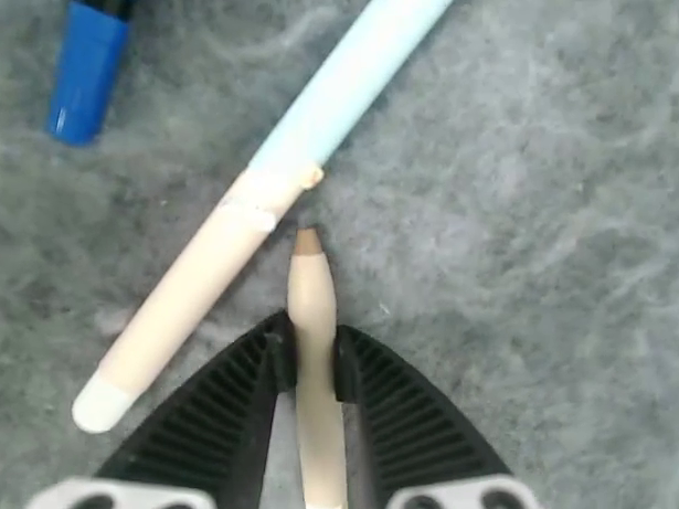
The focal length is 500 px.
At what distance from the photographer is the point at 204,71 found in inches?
4.09

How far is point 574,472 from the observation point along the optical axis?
5.25 inches

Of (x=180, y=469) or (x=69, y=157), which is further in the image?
(x=69, y=157)

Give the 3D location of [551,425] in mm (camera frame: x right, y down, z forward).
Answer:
(55, 45, 129)

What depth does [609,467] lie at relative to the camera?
0.437 ft

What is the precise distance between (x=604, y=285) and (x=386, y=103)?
2.67 inches

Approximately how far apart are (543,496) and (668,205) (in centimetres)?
8.3

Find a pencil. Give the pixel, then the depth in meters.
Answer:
(307, 265), 0.112 meters

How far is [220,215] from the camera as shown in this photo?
10.4cm

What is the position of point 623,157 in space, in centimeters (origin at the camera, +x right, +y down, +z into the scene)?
(6.3, -2.2, 11.1)

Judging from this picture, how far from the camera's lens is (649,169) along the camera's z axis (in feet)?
0.365

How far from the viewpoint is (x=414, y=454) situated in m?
0.087

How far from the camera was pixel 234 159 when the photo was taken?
0.357 feet

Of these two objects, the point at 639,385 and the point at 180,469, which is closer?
the point at 180,469

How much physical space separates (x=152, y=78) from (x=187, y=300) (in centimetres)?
4.7

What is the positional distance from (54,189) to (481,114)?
0.309 ft

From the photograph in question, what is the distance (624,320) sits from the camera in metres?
0.121
